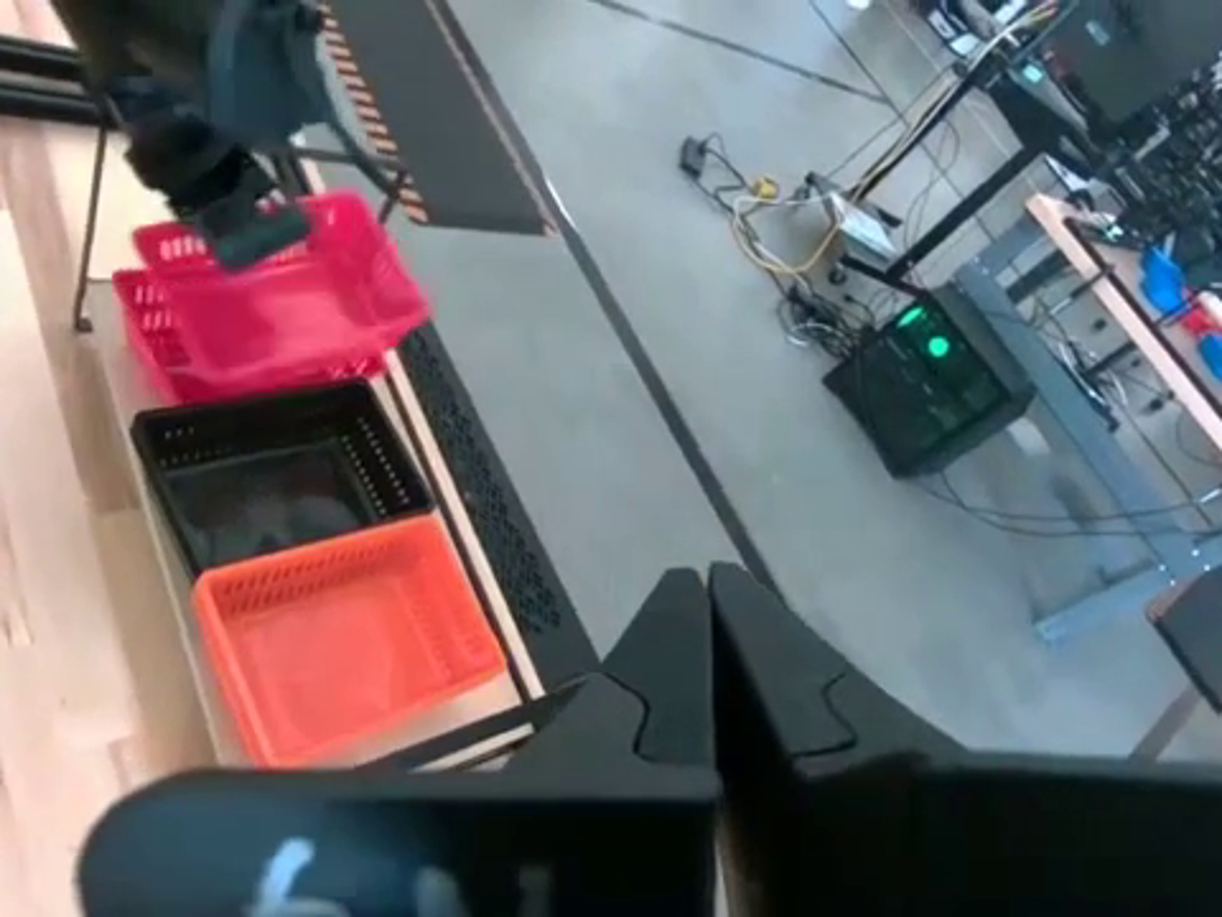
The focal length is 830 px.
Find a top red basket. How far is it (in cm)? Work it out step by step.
Location: (291, 322)
Edges: (127, 324), (405, 274)
Apparent span = √((405 − 127)² + (324 − 274)²) = 282 px
True span ≈ 18.4 cm
Depth = focal length × true span ÷ apparent span = 830 × 18.4 ÷ 282 = 54.2 cm
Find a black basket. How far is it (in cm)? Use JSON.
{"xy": [281, 469], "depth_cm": 57.3}
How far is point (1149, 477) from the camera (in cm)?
268.9
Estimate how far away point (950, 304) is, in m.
2.752
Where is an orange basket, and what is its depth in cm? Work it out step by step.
Location: (342, 622)
Edges: (220, 688), (464, 574)
Apparent span = √((464 − 220)² + (688 − 574)²) = 269 px
True span ≈ 15.8 cm
Depth = focal length × true span ÷ apparent span = 830 × 15.8 ÷ 269 = 48.8 cm
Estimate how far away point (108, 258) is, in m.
0.648
